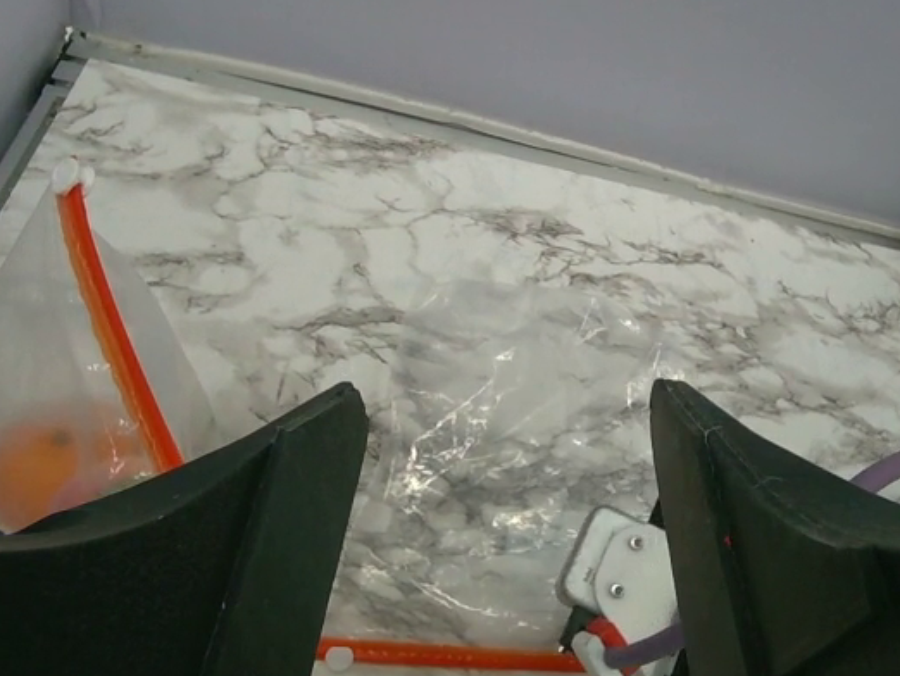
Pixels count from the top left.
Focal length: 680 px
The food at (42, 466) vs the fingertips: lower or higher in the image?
The food at (42, 466) is lower in the image.

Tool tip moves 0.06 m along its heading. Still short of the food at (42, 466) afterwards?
yep

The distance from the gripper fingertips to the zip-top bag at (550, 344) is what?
roughly 40.1 cm

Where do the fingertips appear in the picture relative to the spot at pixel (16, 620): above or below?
In the picture, the fingertips are above the spot at pixel (16, 620).

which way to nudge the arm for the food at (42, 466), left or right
Easy: left.

